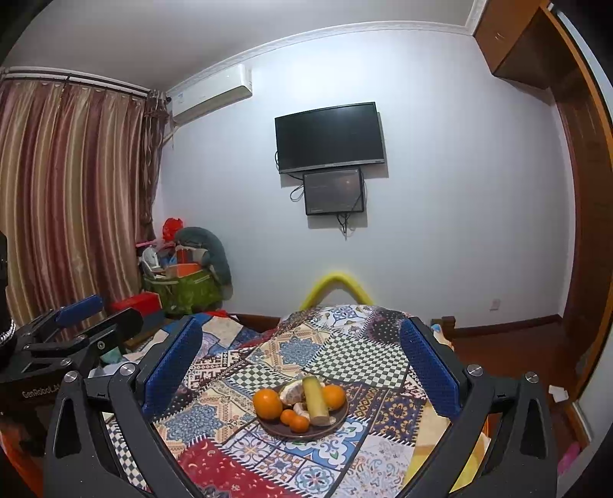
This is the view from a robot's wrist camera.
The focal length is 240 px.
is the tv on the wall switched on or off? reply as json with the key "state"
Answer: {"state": "off"}
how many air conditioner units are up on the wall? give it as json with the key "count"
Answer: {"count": 1}
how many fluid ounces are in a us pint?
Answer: 16 fluid ounces
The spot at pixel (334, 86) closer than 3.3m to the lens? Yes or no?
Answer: yes
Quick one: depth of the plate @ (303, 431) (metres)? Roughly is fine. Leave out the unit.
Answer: 0.4
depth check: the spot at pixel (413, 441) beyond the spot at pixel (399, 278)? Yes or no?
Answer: no
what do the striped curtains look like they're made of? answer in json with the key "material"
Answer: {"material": "fabric"}
